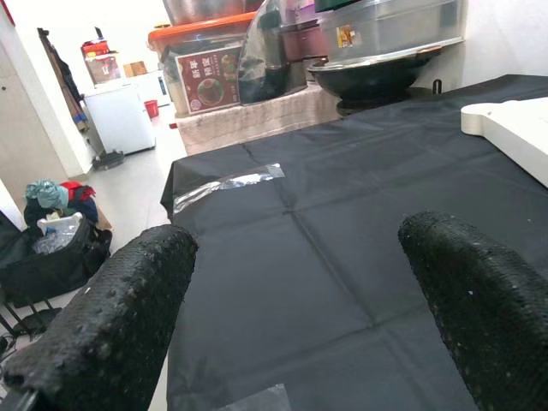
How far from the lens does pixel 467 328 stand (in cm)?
7.4

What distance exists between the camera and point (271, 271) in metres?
0.30

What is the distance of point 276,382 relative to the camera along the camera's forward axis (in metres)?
0.21

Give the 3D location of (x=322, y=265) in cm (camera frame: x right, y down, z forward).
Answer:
(3.9, 5.0, 29.8)

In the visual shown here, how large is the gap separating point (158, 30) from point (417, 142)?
877mm

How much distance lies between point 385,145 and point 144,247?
0.49m

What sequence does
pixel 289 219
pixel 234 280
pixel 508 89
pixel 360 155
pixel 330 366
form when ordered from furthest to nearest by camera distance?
pixel 508 89
pixel 360 155
pixel 289 219
pixel 234 280
pixel 330 366

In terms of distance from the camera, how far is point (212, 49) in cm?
107.5

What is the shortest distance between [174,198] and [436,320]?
45.5 cm

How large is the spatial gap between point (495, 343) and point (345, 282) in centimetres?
21.0

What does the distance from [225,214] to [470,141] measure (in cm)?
34.3

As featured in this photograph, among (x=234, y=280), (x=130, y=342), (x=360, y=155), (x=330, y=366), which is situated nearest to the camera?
(x=130, y=342)

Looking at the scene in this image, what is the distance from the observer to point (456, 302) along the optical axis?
0.250 feet

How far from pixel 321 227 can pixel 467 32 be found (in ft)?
2.50

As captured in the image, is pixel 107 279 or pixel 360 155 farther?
pixel 360 155

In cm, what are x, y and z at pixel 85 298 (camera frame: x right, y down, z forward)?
(-3.5, 1.7, 6.2)

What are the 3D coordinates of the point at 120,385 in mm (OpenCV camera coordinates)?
(-28, 32, 61)

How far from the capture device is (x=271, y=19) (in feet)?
3.56

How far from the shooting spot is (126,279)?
68 millimetres

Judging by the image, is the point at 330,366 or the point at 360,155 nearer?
the point at 330,366

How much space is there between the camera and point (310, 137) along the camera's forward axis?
629 millimetres

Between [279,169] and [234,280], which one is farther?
[279,169]

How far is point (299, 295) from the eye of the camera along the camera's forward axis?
270 mm
